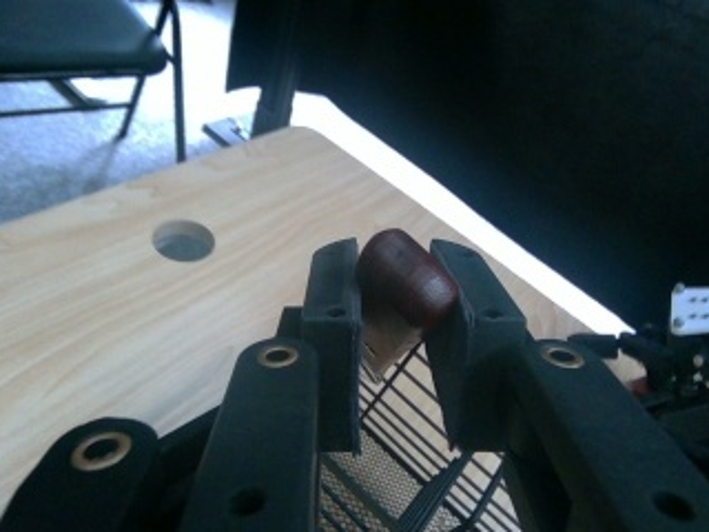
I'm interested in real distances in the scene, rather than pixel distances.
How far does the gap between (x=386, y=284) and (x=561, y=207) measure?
1249mm

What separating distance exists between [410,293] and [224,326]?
0.947 feet

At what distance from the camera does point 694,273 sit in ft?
3.606

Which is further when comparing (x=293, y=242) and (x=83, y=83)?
(x=83, y=83)

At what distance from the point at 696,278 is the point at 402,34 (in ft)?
3.093

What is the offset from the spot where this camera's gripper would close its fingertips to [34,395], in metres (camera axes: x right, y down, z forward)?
(-0.197, 0.069, 0.165)

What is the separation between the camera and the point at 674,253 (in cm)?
110.8

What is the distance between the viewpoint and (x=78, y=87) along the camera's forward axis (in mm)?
1456

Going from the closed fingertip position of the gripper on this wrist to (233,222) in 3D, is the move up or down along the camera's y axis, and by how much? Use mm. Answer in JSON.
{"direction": "up", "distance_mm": 46}

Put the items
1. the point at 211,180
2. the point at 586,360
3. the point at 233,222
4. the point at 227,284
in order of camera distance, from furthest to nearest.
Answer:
the point at 211,180
the point at 233,222
the point at 227,284
the point at 586,360

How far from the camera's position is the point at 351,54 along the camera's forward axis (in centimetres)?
140.8

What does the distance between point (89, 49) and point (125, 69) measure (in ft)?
0.226

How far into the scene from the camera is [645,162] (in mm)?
1079

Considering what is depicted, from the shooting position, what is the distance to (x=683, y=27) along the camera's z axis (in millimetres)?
961

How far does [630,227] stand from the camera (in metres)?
1.143

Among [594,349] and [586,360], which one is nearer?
[586,360]

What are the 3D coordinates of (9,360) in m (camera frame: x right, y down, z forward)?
(-0.210, 0.057, 0.288)

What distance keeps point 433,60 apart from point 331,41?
0.996 feet

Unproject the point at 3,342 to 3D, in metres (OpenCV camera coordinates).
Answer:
(-0.218, 0.048, 0.294)

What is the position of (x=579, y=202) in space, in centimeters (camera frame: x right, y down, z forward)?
(55.5, -15.6, 119.1)

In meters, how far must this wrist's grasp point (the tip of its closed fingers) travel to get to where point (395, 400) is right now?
0.252

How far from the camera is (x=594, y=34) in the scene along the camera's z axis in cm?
104.7

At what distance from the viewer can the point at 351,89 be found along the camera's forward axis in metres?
1.449

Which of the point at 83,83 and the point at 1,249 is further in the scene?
the point at 83,83

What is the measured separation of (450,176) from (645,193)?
482mm

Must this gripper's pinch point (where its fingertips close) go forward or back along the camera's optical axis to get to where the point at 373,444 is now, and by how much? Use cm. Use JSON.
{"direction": "forward", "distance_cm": 21.0}

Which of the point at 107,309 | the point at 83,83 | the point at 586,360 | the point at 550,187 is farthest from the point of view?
the point at 83,83
